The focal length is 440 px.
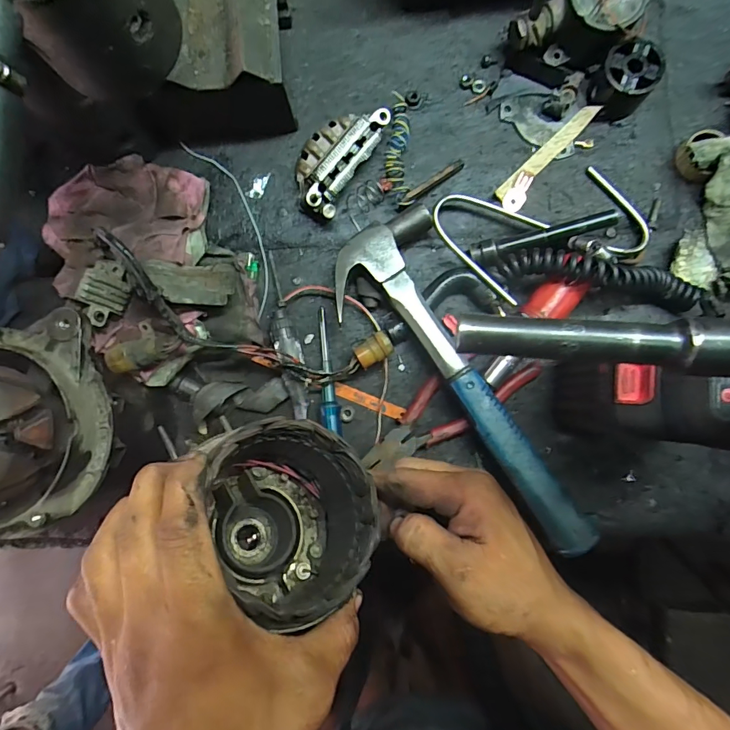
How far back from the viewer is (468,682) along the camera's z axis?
484mm

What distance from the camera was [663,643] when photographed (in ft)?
2.412

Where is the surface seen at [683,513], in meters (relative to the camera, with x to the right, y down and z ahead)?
(0.291, 0.135, 0.405)

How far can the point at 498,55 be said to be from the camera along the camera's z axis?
43.6cm

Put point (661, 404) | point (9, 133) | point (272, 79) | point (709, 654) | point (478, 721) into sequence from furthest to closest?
point (709, 654)
point (478, 721)
point (272, 79)
point (661, 404)
point (9, 133)

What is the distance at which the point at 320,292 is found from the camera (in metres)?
0.436

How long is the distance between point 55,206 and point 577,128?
0.517m

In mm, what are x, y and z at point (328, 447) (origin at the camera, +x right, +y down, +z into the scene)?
(-23, 52, 281)

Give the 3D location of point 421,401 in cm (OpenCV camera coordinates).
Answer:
(5.3, 3.4, 41.6)

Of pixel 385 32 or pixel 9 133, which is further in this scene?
pixel 385 32

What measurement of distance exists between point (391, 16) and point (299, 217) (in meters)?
0.224

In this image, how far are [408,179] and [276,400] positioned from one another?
253 mm

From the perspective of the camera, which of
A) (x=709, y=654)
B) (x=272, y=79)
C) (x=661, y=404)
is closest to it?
(x=661, y=404)

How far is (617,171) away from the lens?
42.9 cm

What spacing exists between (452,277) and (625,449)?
232 millimetres

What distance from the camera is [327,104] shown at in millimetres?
446

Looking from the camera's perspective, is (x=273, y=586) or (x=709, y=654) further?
(x=709, y=654)

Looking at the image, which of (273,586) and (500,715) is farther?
(500,715)

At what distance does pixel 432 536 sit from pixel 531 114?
407mm

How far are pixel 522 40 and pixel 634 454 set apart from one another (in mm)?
400

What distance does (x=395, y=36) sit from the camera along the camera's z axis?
0.447 m

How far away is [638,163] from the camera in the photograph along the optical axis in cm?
42.8

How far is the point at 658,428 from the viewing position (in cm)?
27.3
